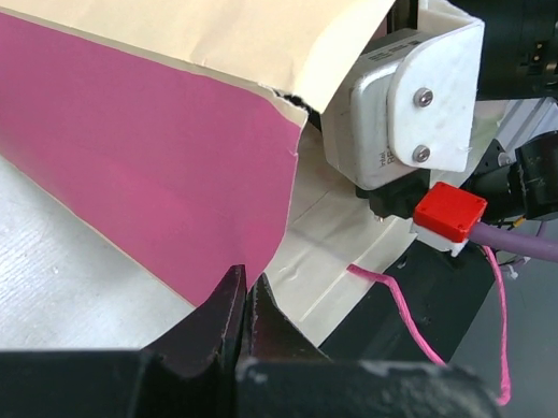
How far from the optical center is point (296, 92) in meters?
0.09

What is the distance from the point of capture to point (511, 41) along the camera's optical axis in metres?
0.18

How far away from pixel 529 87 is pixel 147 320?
28.4cm

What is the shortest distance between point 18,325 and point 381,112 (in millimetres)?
278

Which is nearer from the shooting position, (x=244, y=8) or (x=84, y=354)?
(x=84, y=354)

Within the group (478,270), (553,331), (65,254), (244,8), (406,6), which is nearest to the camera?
(244,8)

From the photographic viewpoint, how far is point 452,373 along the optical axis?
0.03 meters

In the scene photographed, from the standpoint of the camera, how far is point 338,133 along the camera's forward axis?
0.463 feet

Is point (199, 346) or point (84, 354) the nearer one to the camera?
point (84, 354)

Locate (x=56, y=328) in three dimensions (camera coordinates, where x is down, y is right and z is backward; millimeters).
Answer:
(85, -158, -288)

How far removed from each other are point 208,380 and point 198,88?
0.08m

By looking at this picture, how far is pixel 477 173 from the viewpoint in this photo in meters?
0.52

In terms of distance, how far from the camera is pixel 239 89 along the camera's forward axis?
9.9cm

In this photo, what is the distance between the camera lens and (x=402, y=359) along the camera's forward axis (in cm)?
43.3

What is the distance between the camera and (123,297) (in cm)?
31.5

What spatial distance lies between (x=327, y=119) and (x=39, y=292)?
25.1cm

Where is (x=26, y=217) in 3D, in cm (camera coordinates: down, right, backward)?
(0.6, -18.1, -29.5)

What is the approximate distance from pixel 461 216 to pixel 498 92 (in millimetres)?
85

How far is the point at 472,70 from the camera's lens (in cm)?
13.2

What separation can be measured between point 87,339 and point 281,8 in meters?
0.28

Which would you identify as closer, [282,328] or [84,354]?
[84,354]

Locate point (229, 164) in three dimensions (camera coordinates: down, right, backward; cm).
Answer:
(-1.2, -1.3, -11.6)

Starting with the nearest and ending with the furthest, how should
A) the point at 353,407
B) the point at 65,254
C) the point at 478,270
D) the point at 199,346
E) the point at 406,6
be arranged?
the point at 353,407 < the point at 199,346 < the point at 406,6 < the point at 65,254 < the point at 478,270
